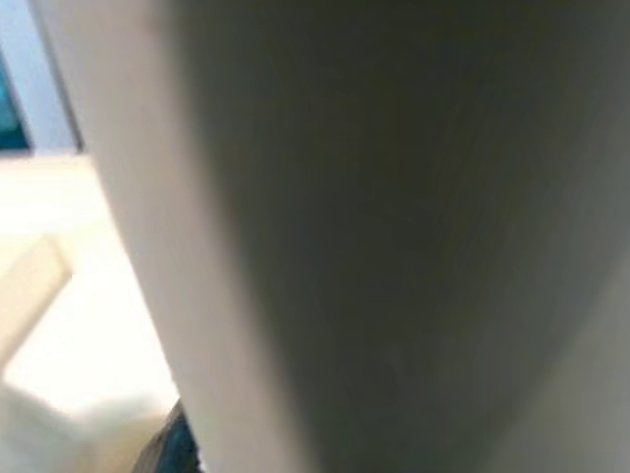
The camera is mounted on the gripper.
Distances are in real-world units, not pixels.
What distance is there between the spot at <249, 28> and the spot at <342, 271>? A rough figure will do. 2 centimetres
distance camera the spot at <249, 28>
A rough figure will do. 4 centimetres
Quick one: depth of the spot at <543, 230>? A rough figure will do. 4 centimetres
